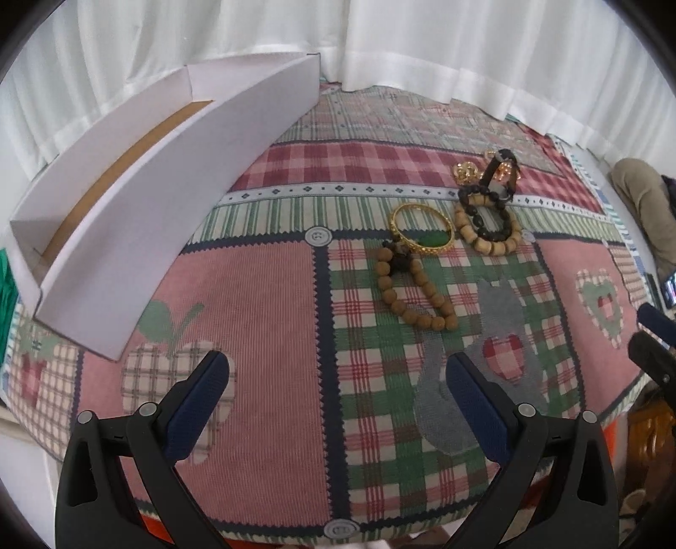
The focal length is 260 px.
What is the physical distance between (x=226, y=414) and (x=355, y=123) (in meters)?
0.389

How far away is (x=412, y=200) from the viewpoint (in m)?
0.258

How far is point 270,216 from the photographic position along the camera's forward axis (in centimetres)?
23.5

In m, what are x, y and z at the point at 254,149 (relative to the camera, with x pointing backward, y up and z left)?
(-0.272, 0.155, 0.096)

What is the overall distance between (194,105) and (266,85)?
305 mm

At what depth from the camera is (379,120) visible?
1.148 feet

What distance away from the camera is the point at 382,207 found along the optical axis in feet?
0.815

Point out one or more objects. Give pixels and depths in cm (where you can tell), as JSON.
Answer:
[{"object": "chunky wood bracelet", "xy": [483, 245]}, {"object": "dark bead bracelet", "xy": [482, 203]}, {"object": "patchwork cloth", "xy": [262, 321], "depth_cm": 18.4}]

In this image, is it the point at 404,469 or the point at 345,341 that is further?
the point at 345,341

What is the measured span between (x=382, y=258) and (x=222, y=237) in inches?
5.67

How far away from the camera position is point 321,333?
7.16 inches

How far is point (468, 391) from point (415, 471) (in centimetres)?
9.3

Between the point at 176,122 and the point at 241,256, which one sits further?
the point at 176,122

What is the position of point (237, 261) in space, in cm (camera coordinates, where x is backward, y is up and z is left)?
(-20.9, 1.6, 8.3)

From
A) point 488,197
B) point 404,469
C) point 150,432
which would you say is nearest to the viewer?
point 150,432

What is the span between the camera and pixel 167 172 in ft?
0.528

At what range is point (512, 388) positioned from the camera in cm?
15.9

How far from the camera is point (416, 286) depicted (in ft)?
0.673
